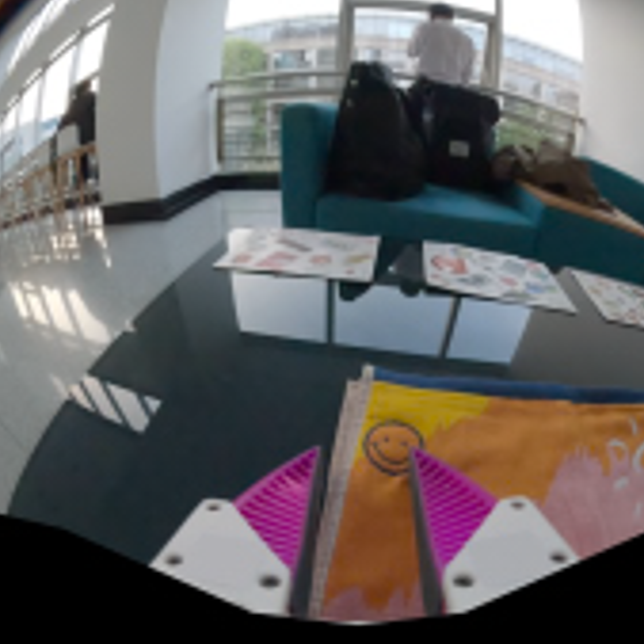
**Question:** Is point 116,222 less than 5 m from the camera? (yes/no)
**Answer:** Yes.

**Question:** Judging by depth only, is point 169,112 nearer to the viewer than point 596,257? (yes/no)
**Answer:** No.

**Question:** Point 474,51 is it farther from camera than point 447,261? (yes/no)
**Answer:** Yes.

**Question:** camera to point 546,455 distance pls
(Unit: m) Digits only.
**Answer:** 0.174

